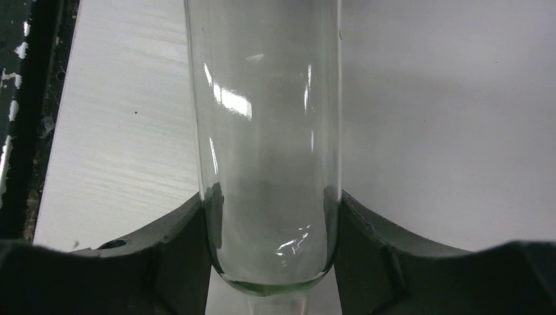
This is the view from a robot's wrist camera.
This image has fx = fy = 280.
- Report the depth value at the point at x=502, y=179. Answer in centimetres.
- 17.7 centimetres
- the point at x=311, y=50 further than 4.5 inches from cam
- yes
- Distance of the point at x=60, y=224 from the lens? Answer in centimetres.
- 16.2 centimetres
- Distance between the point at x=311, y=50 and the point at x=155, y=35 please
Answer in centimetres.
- 9.1 centimetres
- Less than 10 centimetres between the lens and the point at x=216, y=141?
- no
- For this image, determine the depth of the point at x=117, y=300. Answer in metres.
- 0.056 metres
